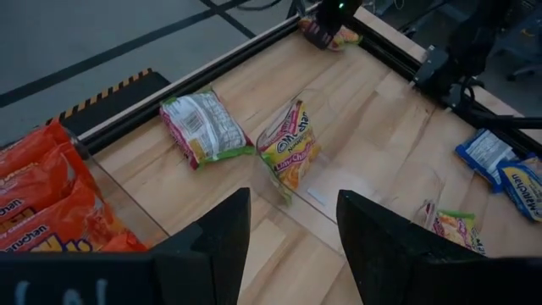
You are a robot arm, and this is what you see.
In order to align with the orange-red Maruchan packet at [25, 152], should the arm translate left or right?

left

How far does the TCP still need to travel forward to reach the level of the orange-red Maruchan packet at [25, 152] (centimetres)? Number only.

16.5

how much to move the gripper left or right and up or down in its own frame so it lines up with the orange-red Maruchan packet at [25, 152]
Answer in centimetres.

left by 26.4 and down by 3.7

